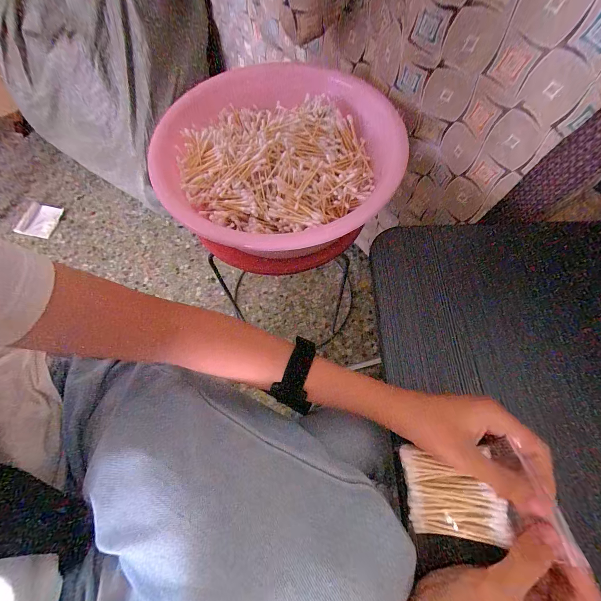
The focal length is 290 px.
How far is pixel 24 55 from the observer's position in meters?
0.704

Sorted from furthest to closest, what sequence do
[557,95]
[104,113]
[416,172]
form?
[104,113]
[416,172]
[557,95]

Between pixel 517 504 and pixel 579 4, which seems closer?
pixel 517 504

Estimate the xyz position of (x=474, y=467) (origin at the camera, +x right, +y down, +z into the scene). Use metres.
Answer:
(0.139, 0.134, 0.232)

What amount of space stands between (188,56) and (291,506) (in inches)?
50.79

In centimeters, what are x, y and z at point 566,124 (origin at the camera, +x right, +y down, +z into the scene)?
(28.4, -18.8, 30.9)

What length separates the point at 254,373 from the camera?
282mm

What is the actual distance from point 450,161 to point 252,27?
2.051 ft

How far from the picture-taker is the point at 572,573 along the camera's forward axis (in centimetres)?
19.2

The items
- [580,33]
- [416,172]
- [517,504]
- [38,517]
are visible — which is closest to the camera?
[517,504]

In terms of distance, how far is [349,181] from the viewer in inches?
15.24

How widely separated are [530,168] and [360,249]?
1.816 feet

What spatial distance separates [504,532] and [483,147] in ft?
1.410

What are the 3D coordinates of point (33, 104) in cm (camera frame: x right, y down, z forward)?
(-76.1, -55.9, 82.5)

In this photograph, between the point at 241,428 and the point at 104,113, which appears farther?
the point at 104,113

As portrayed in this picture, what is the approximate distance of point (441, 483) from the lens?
240 millimetres

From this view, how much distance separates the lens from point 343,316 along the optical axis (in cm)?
86.3

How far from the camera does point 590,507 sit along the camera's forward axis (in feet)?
1.102

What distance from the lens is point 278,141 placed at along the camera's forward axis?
1.337 feet

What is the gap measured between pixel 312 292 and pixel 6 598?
2.500ft

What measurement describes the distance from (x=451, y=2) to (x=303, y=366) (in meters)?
0.413

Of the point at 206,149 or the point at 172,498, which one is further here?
the point at 206,149

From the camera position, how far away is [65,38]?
2.143 ft
